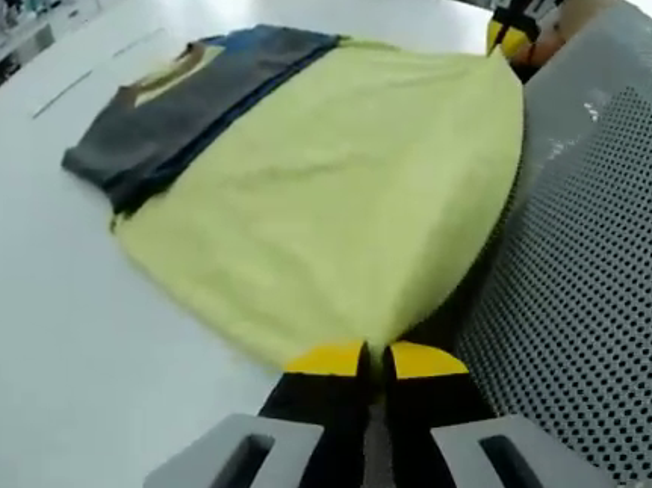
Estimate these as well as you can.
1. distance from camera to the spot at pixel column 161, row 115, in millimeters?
The depth is 268 mm.
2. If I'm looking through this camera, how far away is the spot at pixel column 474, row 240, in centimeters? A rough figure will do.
Maybe 14 cm.
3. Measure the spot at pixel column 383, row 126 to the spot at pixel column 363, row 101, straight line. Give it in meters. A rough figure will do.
0.04 m
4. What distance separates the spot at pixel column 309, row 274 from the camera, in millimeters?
About 165 mm.
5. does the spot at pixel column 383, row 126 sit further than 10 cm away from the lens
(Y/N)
Y
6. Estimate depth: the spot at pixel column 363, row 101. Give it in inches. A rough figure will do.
Approximately 10 in.
